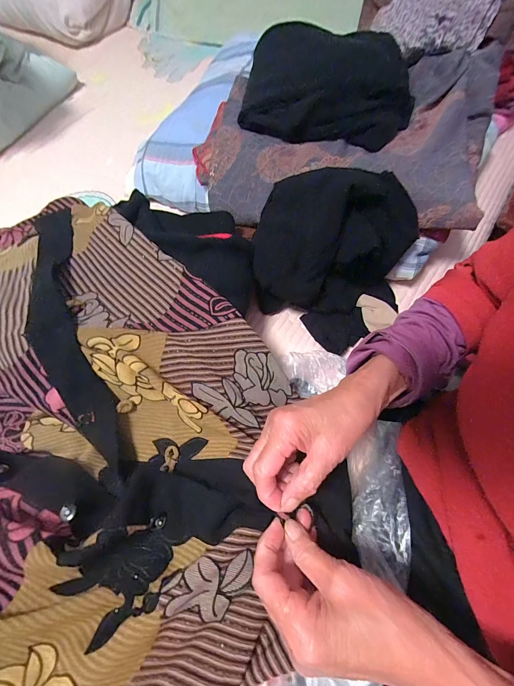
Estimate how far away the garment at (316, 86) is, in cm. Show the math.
Edge pixels: (242, 101), (414, 101)
Actual span ≈ 24.6 cm
Span in the image = 414 - 242 = 172 px
Focal length ≈ 300 px
Depth = focal length × actual span / span in the image = 300 × 24.6 / 172 = 42.9 cm
